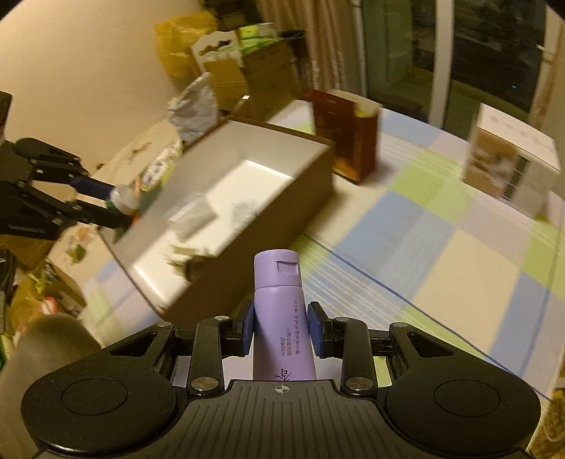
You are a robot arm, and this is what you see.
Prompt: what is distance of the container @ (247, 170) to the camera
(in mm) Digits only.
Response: 511

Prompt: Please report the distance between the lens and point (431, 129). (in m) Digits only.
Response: 0.495

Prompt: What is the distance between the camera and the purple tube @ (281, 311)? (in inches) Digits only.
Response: 4.6

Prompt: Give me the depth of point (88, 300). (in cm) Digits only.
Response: 41.3

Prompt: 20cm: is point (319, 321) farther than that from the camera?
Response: no

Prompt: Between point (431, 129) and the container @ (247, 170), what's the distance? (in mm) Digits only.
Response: 441

